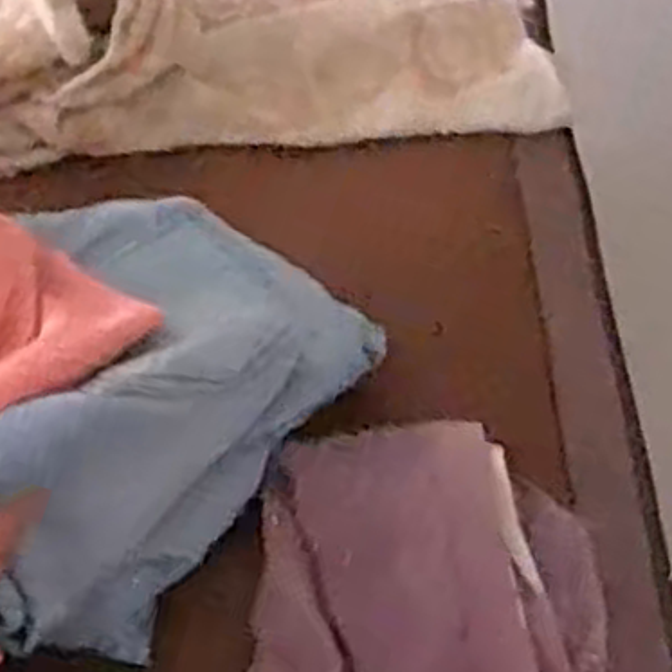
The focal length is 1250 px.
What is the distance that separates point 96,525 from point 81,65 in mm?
306

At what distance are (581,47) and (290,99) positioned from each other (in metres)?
1.48

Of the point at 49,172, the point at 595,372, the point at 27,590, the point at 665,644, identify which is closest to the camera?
the point at 27,590

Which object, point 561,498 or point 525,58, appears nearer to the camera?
point 561,498

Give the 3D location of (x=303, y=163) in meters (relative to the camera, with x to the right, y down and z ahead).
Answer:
(-0.019, -0.106, 0.775)

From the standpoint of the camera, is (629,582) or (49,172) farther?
(49,172)

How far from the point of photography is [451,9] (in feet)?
2.70

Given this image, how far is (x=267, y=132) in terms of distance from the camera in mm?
777

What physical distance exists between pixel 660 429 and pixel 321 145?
1.41 meters

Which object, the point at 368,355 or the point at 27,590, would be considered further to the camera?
the point at 368,355

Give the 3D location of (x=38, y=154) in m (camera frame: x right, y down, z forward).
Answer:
(-0.178, -0.110, 0.776)

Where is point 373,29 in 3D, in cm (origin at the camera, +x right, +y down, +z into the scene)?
(2.5, -20.1, 82.2)

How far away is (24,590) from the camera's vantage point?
55.9cm

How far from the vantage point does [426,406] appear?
0.70 metres

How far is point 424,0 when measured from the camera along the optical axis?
831mm

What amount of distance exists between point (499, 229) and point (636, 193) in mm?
1457

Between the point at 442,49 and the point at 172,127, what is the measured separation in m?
0.18

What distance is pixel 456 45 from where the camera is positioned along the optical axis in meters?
0.81

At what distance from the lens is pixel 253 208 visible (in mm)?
757

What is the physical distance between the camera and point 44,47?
0.75m

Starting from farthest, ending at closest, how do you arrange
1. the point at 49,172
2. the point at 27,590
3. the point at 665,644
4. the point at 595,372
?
the point at 49,172
the point at 595,372
the point at 665,644
the point at 27,590

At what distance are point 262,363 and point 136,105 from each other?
0.801 ft

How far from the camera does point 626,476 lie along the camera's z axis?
26.56 inches
